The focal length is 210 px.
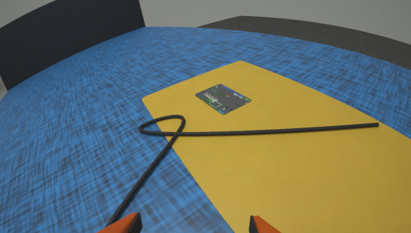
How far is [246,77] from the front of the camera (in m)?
0.37

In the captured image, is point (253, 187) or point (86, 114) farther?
point (86, 114)

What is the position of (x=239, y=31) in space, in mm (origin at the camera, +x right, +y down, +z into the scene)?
(124, -313, 721)

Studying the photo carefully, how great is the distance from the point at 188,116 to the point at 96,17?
4.422 feet

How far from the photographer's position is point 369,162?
0.17 meters

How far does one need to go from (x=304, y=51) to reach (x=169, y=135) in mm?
388

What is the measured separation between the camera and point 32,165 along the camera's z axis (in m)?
0.26

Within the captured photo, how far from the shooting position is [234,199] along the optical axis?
176mm

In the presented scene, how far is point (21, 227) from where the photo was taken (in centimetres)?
16.2

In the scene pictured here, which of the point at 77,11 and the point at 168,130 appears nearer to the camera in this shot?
the point at 168,130

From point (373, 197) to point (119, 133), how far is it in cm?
32.9

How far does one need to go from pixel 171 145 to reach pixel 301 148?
152mm

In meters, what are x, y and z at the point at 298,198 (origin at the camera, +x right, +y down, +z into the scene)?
(0.081, 0.072, 0.161)

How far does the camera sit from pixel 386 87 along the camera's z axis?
0.894 feet

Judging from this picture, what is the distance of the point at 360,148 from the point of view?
0.614 ft

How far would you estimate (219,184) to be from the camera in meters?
0.19

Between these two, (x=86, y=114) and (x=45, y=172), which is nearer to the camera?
(x=45, y=172)
